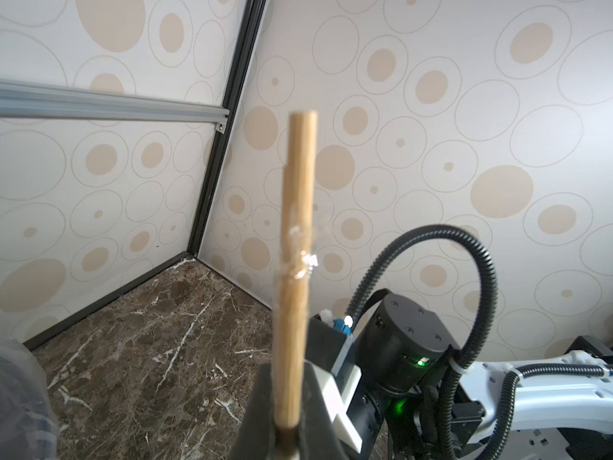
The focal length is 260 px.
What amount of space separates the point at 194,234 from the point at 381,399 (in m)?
0.75

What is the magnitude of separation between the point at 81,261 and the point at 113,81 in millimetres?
344

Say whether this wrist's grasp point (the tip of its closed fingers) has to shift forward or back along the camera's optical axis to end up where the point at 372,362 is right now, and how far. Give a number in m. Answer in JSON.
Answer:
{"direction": "forward", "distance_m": 0.126}

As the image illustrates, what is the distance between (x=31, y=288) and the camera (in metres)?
0.42

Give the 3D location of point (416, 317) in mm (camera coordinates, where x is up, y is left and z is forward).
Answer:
(-70, -92, 228)

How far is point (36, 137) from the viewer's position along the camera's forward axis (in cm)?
33.3

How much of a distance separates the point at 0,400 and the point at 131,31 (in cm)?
47.1

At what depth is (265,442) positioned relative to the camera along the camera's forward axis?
6.1 centimetres

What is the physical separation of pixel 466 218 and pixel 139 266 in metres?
0.83

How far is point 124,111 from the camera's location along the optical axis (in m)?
0.40

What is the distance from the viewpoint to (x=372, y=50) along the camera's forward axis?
565 mm

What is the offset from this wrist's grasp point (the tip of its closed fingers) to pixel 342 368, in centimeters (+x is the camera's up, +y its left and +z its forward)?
(-2.3, -2.8, 5.3)

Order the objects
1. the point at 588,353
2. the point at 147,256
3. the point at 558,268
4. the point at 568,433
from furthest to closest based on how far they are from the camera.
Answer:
1. the point at 147,256
2. the point at 558,268
3. the point at 568,433
4. the point at 588,353

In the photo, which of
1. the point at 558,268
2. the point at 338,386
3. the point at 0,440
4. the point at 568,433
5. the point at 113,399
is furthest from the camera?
the point at 558,268

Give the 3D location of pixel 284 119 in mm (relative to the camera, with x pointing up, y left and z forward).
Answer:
(266, 59, 661)

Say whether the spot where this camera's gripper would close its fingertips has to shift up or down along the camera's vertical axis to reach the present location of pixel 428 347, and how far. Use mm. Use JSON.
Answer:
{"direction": "down", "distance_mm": 33}

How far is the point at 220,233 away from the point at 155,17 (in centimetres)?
54.6

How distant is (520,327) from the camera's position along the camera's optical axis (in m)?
0.65

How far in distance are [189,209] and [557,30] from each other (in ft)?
2.88

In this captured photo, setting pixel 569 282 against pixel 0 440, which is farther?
pixel 569 282

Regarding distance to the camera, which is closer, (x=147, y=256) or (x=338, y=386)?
(x=338, y=386)

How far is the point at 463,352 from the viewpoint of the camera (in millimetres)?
213

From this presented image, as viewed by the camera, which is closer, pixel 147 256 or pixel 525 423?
pixel 525 423

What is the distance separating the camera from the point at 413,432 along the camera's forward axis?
0.789 feet

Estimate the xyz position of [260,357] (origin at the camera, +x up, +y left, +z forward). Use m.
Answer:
(-0.299, 0.119, 0.637)

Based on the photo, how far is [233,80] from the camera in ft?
2.12

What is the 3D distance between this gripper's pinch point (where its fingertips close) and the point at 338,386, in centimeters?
6.5
